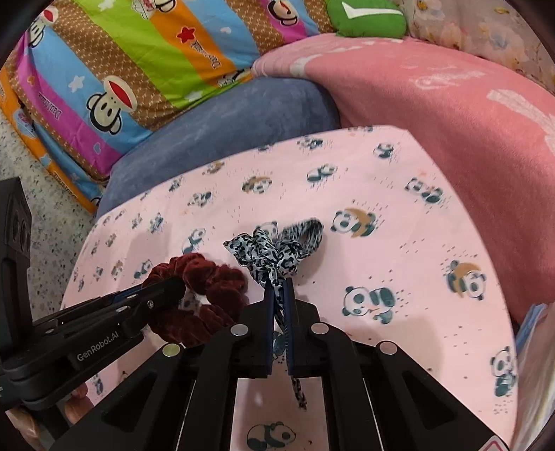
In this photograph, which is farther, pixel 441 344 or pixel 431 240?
pixel 431 240

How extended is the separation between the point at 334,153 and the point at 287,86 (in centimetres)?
38.2

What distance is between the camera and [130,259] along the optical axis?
236 millimetres

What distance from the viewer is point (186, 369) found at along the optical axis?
0.06 metres

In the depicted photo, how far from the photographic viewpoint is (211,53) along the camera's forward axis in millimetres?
567

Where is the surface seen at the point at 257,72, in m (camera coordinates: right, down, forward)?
(-0.077, -0.579, 0.676)

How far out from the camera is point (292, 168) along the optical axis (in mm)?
230

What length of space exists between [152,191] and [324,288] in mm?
329

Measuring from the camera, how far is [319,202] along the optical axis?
18.8 cm

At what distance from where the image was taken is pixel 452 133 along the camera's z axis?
7.70 inches

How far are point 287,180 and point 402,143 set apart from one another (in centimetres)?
14.1

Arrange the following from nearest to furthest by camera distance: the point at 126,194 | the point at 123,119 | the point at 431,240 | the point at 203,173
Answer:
the point at 431,240 < the point at 203,173 < the point at 126,194 < the point at 123,119

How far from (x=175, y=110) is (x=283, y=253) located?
2.557 feet

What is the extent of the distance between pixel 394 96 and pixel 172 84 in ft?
2.28

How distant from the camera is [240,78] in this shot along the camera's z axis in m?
0.71

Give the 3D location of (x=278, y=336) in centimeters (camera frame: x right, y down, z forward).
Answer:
(0.1, 7.2, 12.9)

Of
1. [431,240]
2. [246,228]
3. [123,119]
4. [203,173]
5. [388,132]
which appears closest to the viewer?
[431,240]

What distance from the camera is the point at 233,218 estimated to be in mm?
209

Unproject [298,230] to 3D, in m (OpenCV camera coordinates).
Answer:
(0.015, 0.004, 0.159)

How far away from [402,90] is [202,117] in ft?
1.76

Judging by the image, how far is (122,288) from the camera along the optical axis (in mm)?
208

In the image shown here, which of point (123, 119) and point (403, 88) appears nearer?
point (403, 88)

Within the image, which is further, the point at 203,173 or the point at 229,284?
the point at 203,173
